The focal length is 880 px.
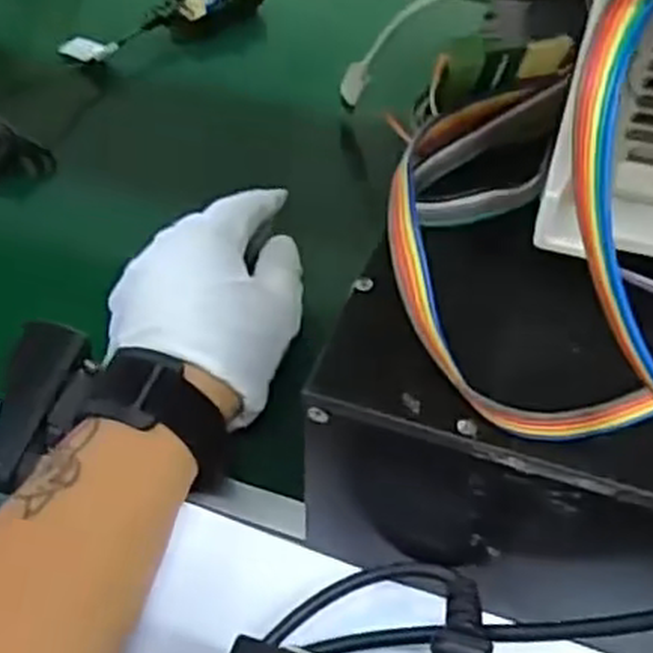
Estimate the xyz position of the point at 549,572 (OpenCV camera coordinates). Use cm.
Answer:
(8.1, 9.0, 31.7)

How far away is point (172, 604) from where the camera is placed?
0.326 metres

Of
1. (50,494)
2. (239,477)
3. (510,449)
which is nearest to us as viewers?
(510,449)

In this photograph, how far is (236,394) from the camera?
0.346 metres

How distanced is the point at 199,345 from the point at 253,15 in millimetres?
338

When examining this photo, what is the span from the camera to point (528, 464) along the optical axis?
0.253 m

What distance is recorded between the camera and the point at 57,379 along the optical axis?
34.9 centimetres

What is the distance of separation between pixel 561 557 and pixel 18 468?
0.685ft

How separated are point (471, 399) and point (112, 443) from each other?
0.134 m

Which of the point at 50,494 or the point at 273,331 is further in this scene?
the point at 273,331

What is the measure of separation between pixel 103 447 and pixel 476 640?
0.146 metres

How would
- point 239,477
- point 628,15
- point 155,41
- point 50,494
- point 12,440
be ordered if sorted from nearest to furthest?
point 628,15, point 50,494, point 12,440, point 239,477, point 155,41

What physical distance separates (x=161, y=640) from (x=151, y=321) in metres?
0.125

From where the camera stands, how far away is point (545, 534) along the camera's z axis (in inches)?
12.56

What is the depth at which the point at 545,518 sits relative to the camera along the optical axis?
32.0 cm

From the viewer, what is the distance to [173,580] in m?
0.329

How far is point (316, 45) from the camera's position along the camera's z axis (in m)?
0.609

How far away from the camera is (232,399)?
1.135 feet

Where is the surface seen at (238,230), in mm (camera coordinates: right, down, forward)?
(-38, -40, 376)

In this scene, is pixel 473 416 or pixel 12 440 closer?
pixel 473 416

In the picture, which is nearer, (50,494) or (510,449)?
(510,449)

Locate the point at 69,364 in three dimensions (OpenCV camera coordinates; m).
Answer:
(-0.105, 0.016, 0.353)

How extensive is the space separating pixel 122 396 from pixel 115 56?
314mm
